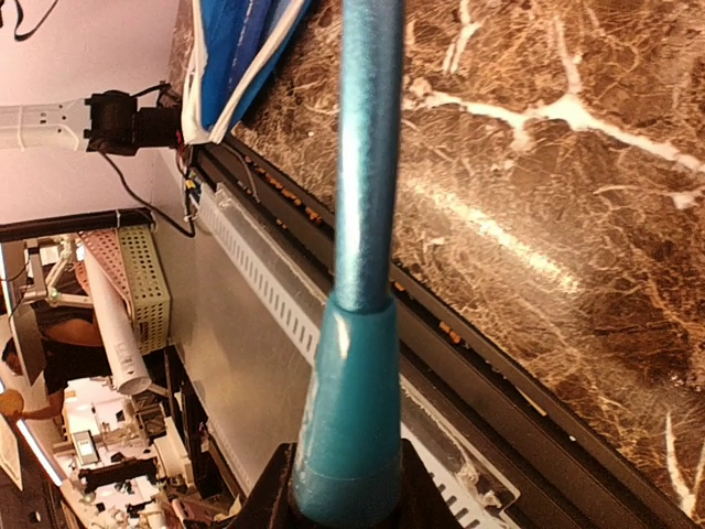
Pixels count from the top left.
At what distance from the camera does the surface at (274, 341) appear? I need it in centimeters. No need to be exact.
Somewhere near 35 cm.
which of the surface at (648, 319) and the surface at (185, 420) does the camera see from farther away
The surface at (185, 420) is further.
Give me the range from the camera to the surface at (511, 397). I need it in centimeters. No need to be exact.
The depth is 17 cm.
